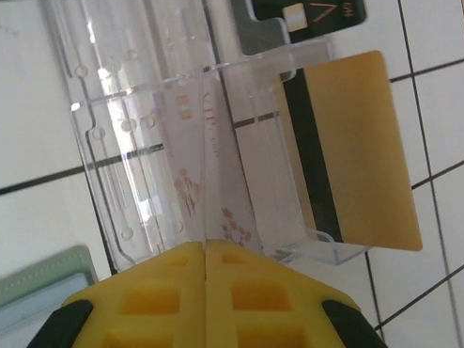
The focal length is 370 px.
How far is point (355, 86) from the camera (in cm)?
15.7
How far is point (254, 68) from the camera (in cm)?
18.0
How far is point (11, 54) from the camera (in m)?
0.197
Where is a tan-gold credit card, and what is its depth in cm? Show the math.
Position in the image: (338, 117)
Edge pixels: (327, 63), (364, 245)
Size in the image = √((364 - 327)² + (245 - 63)²) = 186 px
Physical size ≈ 8.5 cm
Depth = focal length · physical size / size in the image = 370 · 8.5 / 186 = 16.9 cm
